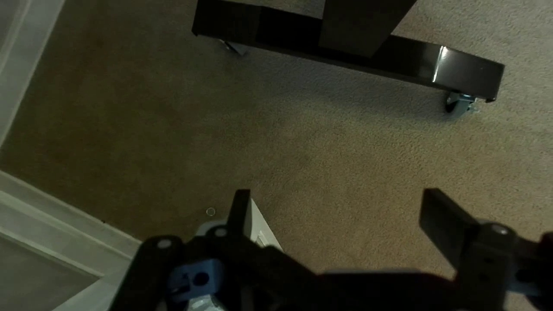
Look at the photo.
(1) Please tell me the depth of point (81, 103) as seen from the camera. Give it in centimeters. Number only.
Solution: 77.9
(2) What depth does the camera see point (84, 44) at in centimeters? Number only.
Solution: 77.4
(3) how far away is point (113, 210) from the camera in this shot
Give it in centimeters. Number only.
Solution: 78.1
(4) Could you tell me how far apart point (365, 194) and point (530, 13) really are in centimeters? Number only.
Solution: 54.4
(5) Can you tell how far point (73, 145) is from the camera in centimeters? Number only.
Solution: 78.3
